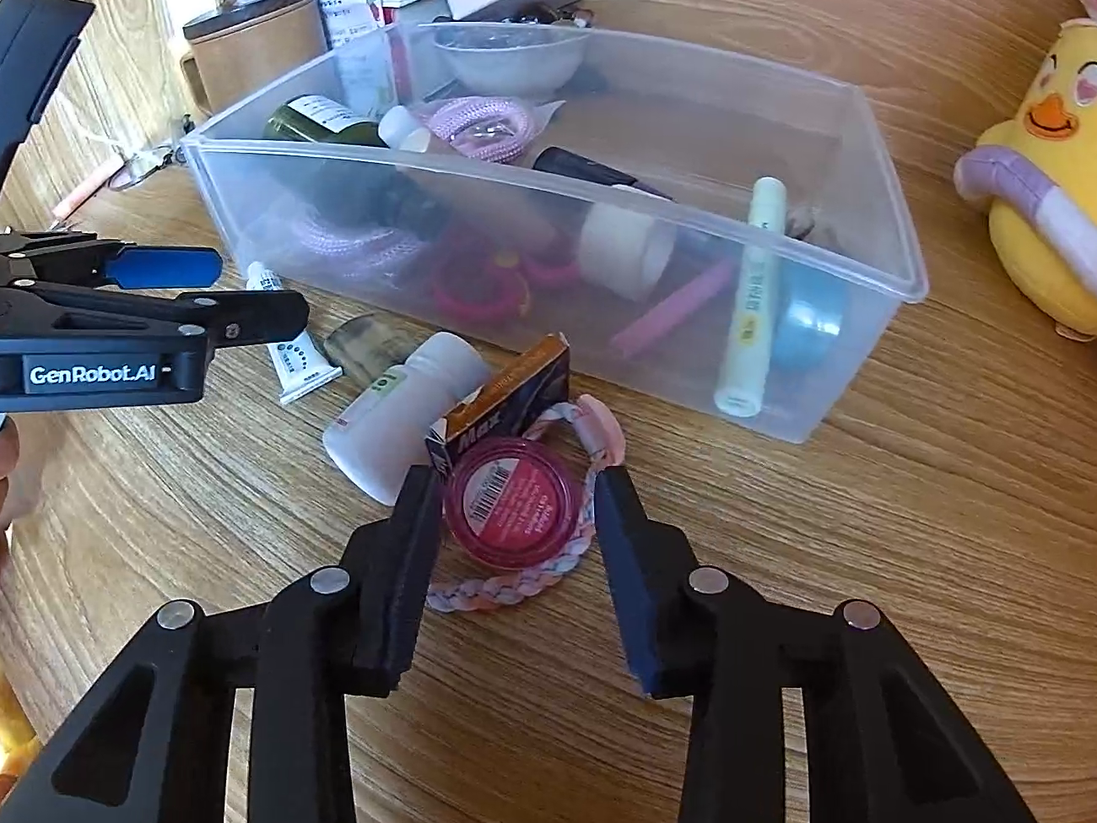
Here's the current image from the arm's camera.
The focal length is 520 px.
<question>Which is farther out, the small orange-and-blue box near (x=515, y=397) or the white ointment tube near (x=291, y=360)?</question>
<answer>The white ointment tube lies farther out.</answer>
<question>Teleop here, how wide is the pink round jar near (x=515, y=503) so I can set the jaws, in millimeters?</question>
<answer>I'd put it at 35 millimeters.</answer>
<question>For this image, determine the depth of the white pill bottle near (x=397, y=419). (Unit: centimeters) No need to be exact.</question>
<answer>Approximately 14 centimeters.</answer>
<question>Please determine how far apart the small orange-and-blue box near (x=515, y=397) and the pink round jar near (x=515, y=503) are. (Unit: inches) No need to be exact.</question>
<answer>~1 inch</answer>
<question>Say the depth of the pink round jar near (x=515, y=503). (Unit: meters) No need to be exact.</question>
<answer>Roughly 0.13 meters.</answer>
